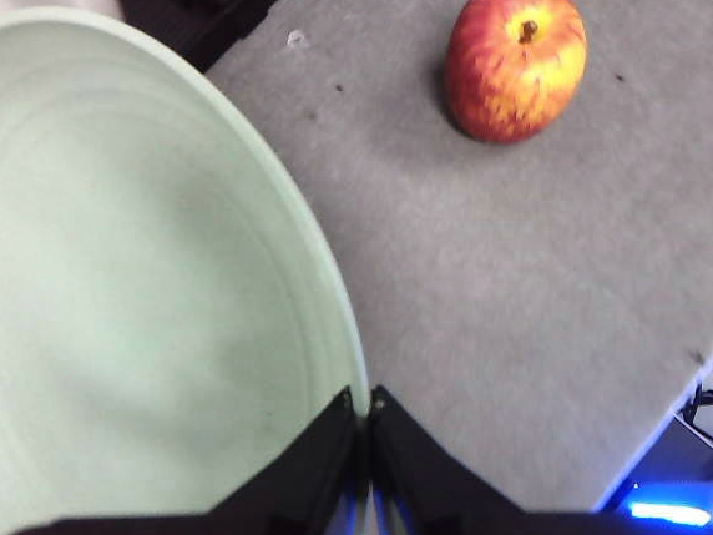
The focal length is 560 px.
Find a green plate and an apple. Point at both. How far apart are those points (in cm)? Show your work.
Green plate: pixel (119, 278), depth ~ 17.6 cm
Apple: pixel (516, 65), depth ~ 28.6 cm
Difference across the image ~ 18.8 cm
Depth difference = 28.6 - 17.6 = 11.0 cm
Straight-line distance = sqrt(difference across the image**2 + depth difference**2) = sqrt(18.8**2 + 11.0**2) = 21.8 cm
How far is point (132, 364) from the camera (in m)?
0.182
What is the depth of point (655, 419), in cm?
28.7
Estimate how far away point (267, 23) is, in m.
0.370
